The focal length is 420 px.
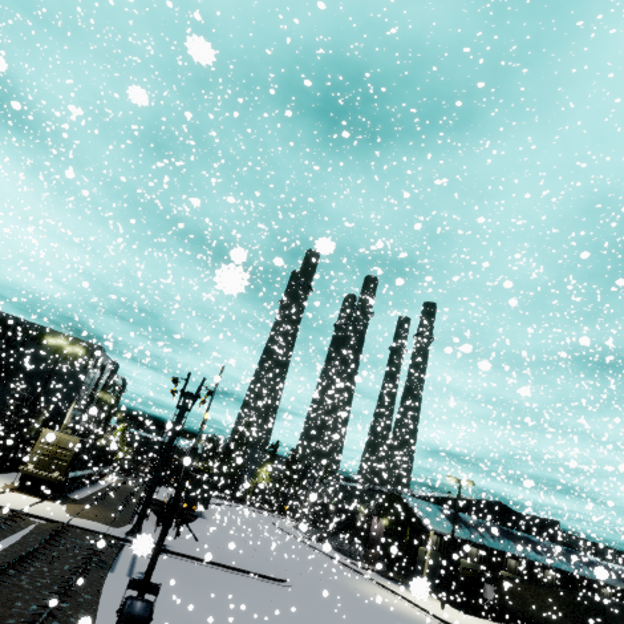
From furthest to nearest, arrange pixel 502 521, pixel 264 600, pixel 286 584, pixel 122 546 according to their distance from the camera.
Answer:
1. pixel 502 521
2. pixel 286 584
3. pixel 122 546
4. pixel 264 600

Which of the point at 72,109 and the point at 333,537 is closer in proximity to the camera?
the point at 72,109

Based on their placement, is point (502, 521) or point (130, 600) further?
point (502, 521)

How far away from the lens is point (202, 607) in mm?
16033

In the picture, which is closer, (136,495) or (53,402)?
(136,495)

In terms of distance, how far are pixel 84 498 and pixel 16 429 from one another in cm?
1808

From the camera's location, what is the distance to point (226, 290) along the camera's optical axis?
2.20 m

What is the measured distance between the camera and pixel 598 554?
5901 centimetres

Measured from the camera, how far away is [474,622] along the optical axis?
30.5 meters

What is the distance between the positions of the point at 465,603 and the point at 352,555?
12450 mm

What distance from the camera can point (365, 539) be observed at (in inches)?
1797

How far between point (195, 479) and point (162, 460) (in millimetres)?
20099

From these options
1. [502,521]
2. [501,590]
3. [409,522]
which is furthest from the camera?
[502,521]

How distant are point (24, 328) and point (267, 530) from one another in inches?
1632

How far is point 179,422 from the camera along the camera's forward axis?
2651cm

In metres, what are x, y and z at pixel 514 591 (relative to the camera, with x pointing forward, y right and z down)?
(35.83, 17.50, 24.41)

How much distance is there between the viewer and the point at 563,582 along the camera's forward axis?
150ft

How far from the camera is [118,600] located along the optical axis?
46.1 feet

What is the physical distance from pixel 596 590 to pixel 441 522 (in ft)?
108

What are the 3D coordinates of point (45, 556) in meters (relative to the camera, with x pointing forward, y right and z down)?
(15.99, -10.55, 9.76)

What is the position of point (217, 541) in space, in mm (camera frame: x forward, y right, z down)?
(31093, -7257, 17546)

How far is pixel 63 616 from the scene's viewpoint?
11.2 metres

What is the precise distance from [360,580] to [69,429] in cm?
4625
